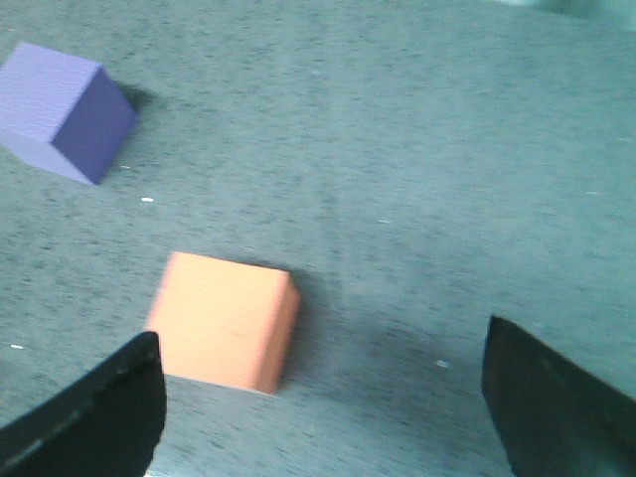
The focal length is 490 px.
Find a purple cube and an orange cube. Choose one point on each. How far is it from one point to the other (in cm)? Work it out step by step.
Purple cube: pixel (66, 110), depth: about 28.6 cm
Orange cube: pixel (224, 319), depth: about 23.8 cm
Gap across the image: about 15.0 cm
Depth gap = 28.6 - 23.8 = 4.8 cm
Distance = sqrt(gap across the image^2 + depth gap^2) = sqrt(15.0^2 + 4.8^2) = 15.7 cm
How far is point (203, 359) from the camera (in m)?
0.232
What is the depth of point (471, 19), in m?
0.372
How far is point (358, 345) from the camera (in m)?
0.289
